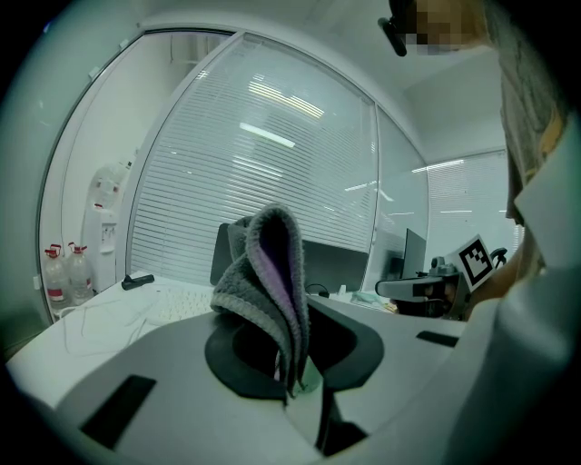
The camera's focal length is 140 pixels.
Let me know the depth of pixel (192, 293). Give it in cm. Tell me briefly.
Roughly 36.7 centimetres.

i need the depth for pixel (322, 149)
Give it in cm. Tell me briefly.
Looks like 65.6 centimetres.

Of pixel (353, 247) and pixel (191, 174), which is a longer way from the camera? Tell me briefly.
Looks like pixel (353, 247).

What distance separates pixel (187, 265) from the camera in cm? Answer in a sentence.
The depth is 43.9 centimetres.

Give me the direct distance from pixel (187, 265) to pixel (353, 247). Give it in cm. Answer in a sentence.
That's roughly 82.2 centimetres.

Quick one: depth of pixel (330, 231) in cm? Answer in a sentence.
Its depth is about 68.6 centimetres.

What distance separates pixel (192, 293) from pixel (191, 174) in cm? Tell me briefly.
Best guess: 42.8 centimetres.

